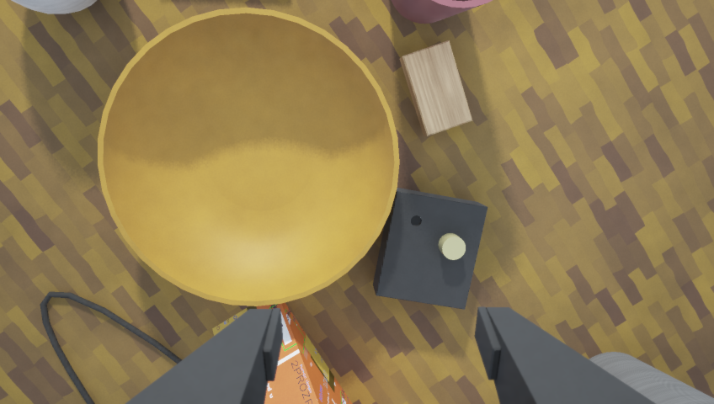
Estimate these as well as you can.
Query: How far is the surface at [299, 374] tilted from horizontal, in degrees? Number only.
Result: 48
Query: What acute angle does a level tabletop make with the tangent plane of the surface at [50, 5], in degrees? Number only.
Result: 75
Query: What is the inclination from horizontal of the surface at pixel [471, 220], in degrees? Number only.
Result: 0
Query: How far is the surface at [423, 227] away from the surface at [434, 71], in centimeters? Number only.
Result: 10
